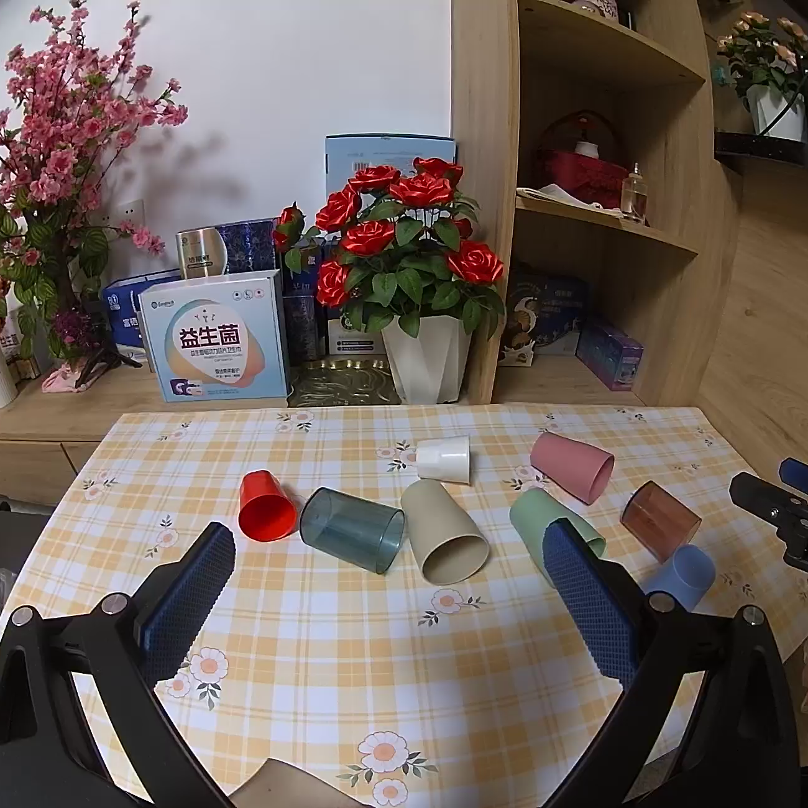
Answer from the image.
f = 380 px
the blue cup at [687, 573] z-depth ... 234 millimetres.
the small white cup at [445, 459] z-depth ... 462 millimetres.
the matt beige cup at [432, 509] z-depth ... 374 millimetres.
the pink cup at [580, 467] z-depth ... 435 millimetres.
